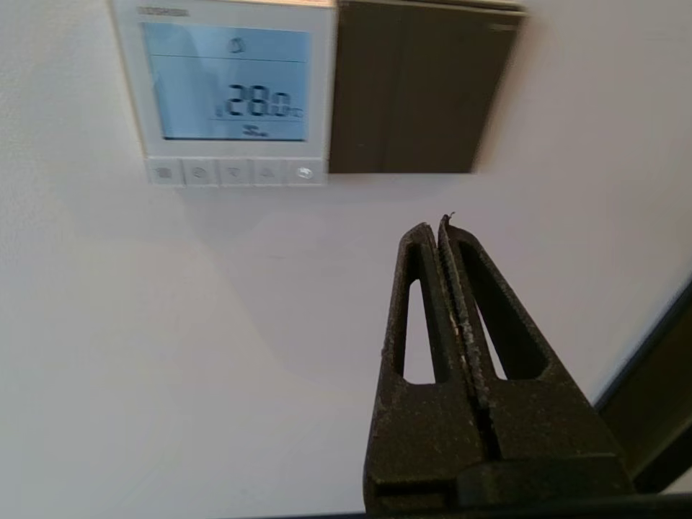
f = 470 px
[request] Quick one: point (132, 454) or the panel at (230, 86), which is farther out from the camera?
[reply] point (132, 454)
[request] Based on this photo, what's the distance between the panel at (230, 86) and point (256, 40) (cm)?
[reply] 2.3
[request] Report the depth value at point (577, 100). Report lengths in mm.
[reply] 246
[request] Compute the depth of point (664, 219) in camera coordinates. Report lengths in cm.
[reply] 31.4
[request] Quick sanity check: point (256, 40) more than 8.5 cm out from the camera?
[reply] Yes
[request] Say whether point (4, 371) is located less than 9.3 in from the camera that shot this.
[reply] No
